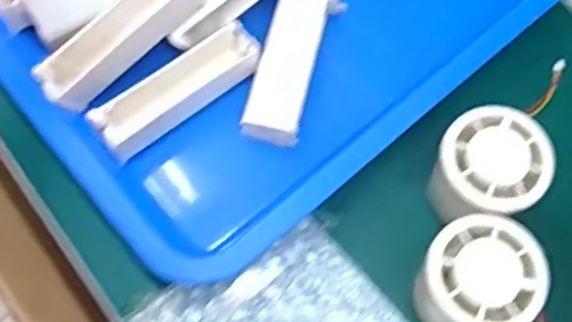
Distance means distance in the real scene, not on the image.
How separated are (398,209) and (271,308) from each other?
0.305ft

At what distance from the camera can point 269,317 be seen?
0.37 metres

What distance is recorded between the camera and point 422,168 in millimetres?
404

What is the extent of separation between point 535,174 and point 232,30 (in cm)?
19.1

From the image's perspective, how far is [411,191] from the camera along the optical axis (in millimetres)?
401

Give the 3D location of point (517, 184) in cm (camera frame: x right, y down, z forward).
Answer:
(11.9, 1.2, 34.4)

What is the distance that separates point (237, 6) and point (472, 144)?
166 mm

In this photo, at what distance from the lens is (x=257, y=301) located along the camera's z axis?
1.233 ft

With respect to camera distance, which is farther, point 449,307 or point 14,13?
point 14,13

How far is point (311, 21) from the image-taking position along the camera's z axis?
410 millimetres

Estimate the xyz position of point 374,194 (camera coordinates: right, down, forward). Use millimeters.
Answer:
(53, 19, 400)

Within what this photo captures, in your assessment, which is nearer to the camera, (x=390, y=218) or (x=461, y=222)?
(x=461, y=222)

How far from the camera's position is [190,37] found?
0.41 metres

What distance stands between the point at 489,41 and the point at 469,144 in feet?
0.29

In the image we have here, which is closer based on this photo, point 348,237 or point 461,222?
point 461,222

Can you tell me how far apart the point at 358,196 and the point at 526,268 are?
0.352ft

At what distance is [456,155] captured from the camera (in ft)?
1.15

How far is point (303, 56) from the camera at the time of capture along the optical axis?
0.41 metres

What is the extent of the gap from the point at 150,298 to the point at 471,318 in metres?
0.17

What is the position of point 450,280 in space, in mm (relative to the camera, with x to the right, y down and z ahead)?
(79, 57, 327)

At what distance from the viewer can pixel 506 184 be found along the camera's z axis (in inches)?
13.53
